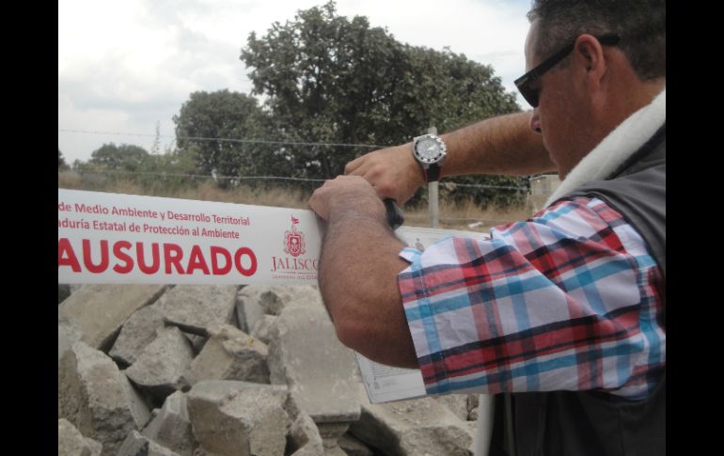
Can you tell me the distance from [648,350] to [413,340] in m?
0.44

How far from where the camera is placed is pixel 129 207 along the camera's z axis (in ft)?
5.16

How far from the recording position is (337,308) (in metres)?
1.23

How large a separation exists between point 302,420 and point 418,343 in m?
2.19

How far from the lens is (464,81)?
15383 millimetres

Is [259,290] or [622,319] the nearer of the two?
[622,319]

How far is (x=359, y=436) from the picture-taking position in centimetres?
362

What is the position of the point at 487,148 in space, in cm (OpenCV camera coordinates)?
(47, -30, 219)

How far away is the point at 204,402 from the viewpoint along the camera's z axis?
10.00ft

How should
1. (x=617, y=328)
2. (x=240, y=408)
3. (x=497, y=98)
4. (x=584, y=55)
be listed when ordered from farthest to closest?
1. (x=497, y=98)
2. (x=240, y=408)
3. (x=584, y=55)
4. (x=617, y=328)

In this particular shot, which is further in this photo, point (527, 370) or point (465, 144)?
point (465, 144)

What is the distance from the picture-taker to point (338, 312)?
1220mm

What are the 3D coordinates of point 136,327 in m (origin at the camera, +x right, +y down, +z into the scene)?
(-1.59, 0.70, 4.14)

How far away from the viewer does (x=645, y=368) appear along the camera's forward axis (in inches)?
43.4

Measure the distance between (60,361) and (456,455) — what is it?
240cm

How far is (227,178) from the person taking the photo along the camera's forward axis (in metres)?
8.08

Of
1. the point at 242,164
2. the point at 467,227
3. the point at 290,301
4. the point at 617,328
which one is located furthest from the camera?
the point at 242,164

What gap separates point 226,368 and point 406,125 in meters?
7.95

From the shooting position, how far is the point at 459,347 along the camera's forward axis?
43.6 inches

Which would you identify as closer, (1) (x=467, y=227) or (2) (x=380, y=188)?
(2) (x=380, y=188)

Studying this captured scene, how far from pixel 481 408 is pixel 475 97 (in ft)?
47.3

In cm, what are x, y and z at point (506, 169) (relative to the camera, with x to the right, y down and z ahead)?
(56, -23, 227)

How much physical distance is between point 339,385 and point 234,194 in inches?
186
